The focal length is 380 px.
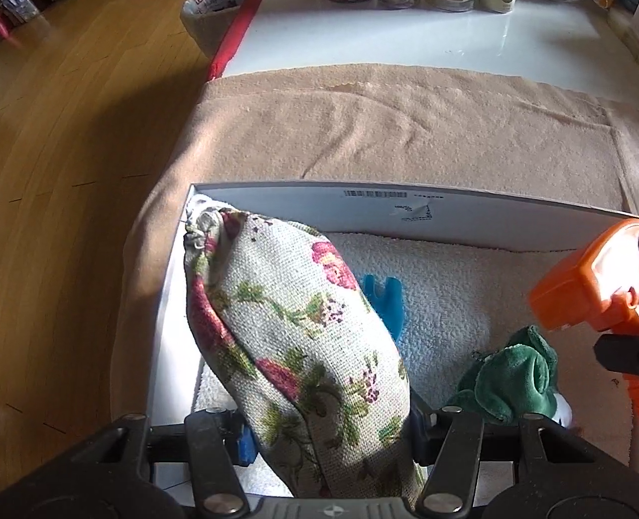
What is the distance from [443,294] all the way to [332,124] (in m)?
0.21

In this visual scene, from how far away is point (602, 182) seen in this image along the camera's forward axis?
1.040ft

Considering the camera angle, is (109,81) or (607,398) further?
(109,81)

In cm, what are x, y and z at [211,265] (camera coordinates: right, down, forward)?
(-3.1, 0.1, 10.5)

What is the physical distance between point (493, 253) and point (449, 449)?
22.0 centimetres

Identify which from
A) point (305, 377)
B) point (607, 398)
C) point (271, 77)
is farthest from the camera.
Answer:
point (271, 77)

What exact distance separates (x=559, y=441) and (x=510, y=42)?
1.723 ft

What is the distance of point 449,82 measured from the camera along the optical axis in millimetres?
380

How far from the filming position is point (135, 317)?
0.33 m

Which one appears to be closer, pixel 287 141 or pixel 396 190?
pixel 396 190

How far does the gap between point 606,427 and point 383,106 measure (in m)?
0.36

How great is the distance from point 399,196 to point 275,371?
151mm

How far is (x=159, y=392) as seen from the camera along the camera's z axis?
0.20m

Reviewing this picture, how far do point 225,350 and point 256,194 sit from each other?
6.18 inches

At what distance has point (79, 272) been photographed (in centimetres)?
74.9

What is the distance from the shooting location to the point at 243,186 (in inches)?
9.06

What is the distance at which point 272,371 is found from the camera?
0.313 feet

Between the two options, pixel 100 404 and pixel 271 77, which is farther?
pixel 100 404

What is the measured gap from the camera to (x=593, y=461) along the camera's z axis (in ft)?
0.19

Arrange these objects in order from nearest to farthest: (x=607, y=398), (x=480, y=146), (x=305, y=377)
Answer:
(x=305, y=377) < (x=607, y=398) < (x=480, y=146)

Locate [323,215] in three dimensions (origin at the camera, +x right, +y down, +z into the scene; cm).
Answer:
(0.2, -3.0, 25.7)

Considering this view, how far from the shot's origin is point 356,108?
1.235 feet

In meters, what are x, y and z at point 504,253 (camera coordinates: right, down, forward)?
(0.141, -0.008, 0.262)
